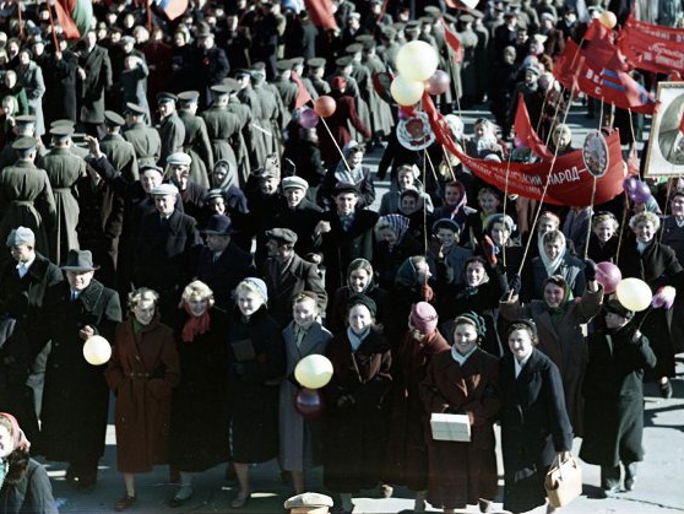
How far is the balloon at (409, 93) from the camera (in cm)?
1154.7
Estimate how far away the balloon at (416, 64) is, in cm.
1088.3
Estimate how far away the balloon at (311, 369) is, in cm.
871.1
